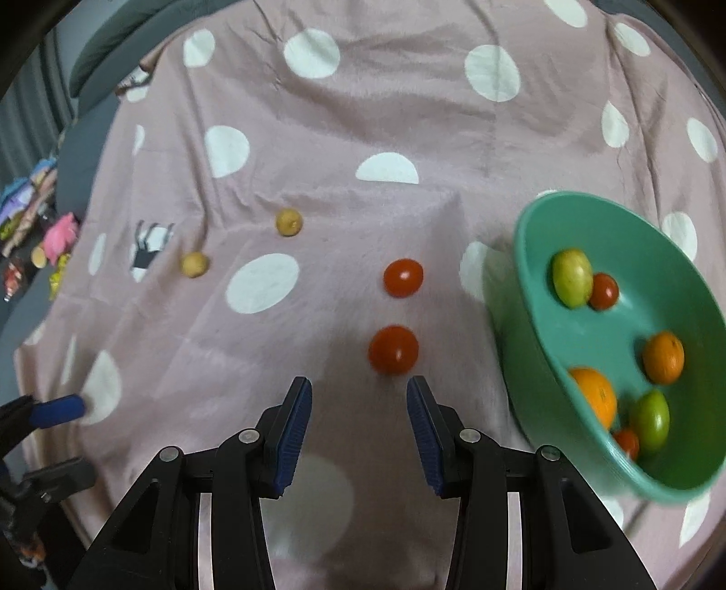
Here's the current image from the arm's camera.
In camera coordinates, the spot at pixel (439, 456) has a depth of 71 mm.
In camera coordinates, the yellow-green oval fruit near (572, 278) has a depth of 161 mm.
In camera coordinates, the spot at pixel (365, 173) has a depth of 277 mm.
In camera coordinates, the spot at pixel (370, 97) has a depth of 235 mm.
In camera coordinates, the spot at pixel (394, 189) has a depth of 243 mm.
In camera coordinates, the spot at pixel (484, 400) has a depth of 115 mm.
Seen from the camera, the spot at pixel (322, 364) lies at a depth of 174 mm.
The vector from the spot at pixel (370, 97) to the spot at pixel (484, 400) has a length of 299 mm.
